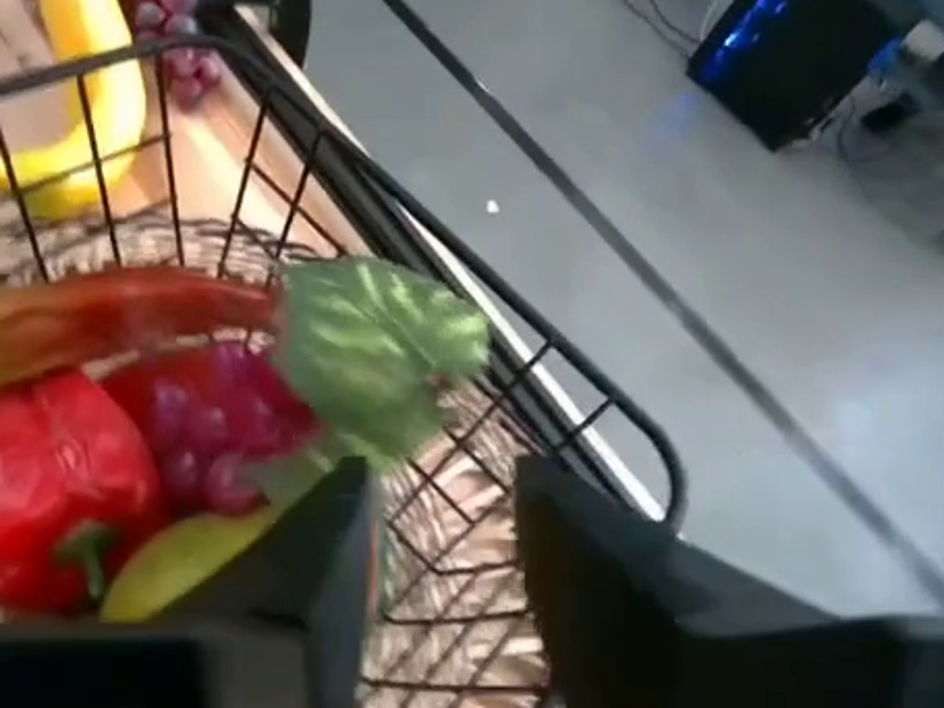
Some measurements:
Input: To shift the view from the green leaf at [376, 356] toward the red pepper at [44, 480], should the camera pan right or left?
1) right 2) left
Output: 2)
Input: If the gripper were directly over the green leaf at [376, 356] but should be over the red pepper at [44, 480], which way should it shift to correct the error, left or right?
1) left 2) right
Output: 1)
